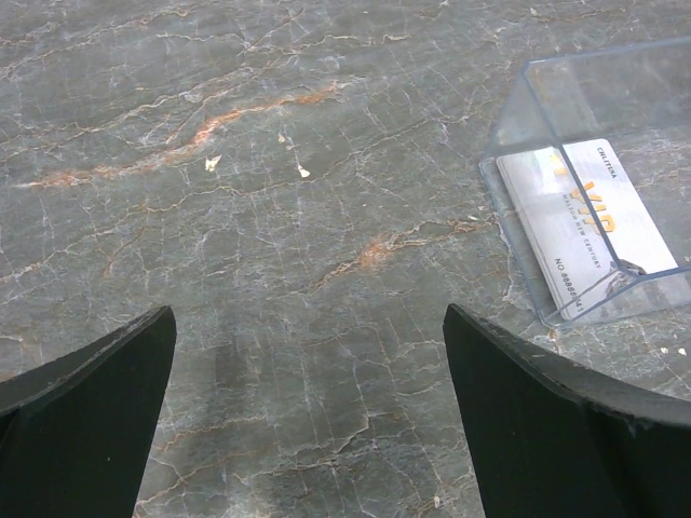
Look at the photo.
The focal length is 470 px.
### I wonder if the spot at column 87, row 155 is further away from the camera than the spot at column 550, row 362. Return a boolean.
True

### In three-dimensional space, how far apart are the spot at column 550, row 362 and the spot at column 112, row 181, in cm? Roughly is fine.
Just about 22 centimetres.

### How far is it from the spot at column 87, row 155 over to the spot at column 491, row 161, in cm? Roughly is fine.
21 centimetres or so.

### Distance of the spot at column 112, row 181 from the lens, in cm? Roughly is fine.
23 centimetres, roughly.

### Are the camera and the spot at column 417, row 161 separated by more than 30 centimetres? Return a boolean.
False

